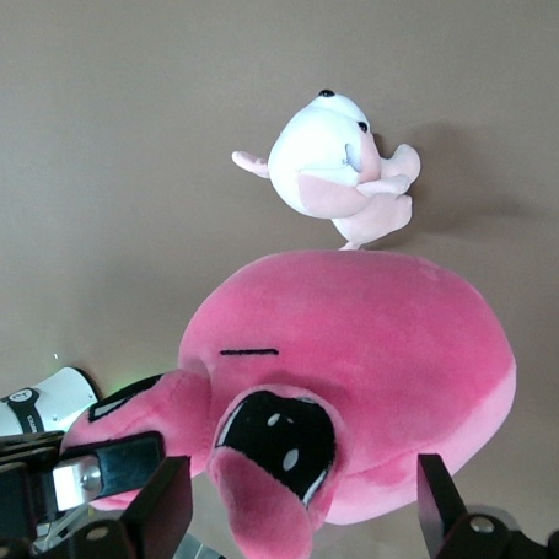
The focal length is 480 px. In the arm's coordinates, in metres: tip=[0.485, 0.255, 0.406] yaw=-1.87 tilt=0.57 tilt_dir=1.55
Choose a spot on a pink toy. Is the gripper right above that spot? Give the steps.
Pink toy: at (333, 365)
Where the gripper would land: (303, 469)
Error right in the picture ≈ -0.007 m (measured in the arm's xy plane; from this camera angle, the point appears right of the landing spot)
Error up in the picture ≈ 0.025 m
Picture right, in the arm's axes = (cos(yaw), sin(yaw)) = (cos(-1.87), sin(-1.87)) = (-0.295, -0.956)
Picture up, in the arm's axes = (-sin(yaw), cos(yaw)) = (0.956, -0.295)
Move = error right × picture right + error up × picture up = -0.007 × (-0.295, -0.956) + 0.025 × (0.956, -0.295) = (0.026, -0.001) m
Target = tip + move = (0.485, 0.255) + (0.026, -0.001) = (0.511, 0.254) m
Length of the move = √(0.026² + (-0.001)²) = 0.026 m
Lined up (within 0.02 m)? 0.026 ≥ 0.02, so no
